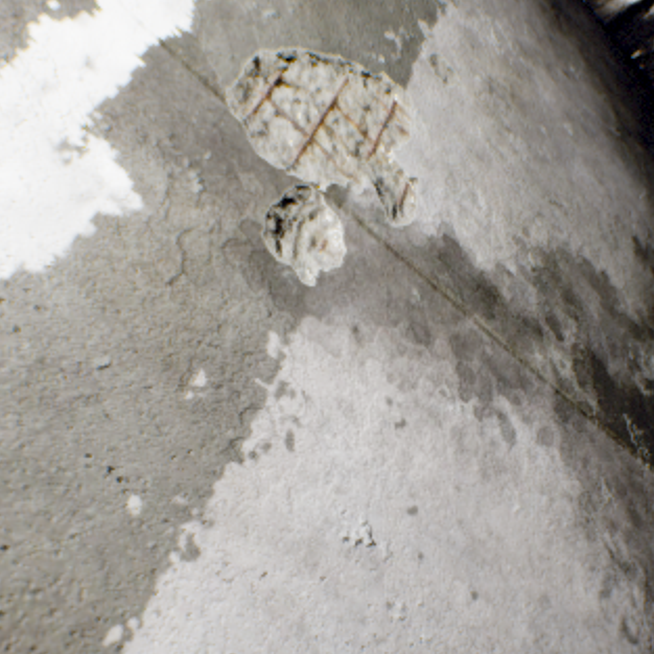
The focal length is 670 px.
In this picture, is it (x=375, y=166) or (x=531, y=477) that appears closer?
(x=531, y=477)

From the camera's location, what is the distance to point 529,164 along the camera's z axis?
211 centimetres

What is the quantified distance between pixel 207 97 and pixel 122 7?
20cm

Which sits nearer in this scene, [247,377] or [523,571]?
[247,377]

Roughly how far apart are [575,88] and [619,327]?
1.15 m

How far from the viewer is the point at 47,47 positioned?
117cm

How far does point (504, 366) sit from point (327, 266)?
1.69 feet

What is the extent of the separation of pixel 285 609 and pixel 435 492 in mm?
409

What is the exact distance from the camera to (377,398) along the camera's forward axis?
1.28 m

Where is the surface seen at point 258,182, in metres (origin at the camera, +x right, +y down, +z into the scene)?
(-0.12, -0.27, 1.34)

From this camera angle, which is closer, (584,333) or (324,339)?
(324,339)

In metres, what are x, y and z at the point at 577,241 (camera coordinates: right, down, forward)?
(0.79, -0.26, 2.08)

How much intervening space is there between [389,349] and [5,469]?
0.74 metres

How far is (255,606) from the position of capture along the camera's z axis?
95 cm

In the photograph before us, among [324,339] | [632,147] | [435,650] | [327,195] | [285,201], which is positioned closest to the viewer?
[435,650]

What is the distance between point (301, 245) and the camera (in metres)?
1.34

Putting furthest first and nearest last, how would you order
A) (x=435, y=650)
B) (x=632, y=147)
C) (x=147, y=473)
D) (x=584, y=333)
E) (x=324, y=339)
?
(x=632, y=147)
(x=584, y=333)
(x=324, y=339)
(x=435, y=650)
(x=147, y=473)

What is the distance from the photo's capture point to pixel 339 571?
3.45 ft

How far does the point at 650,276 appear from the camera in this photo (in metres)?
2.30

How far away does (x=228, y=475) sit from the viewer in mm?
1022

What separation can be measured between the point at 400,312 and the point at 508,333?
1.20ft

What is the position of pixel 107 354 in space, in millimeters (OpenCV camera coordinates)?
(-310, 45, 997)

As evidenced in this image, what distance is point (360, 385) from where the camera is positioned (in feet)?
4.16
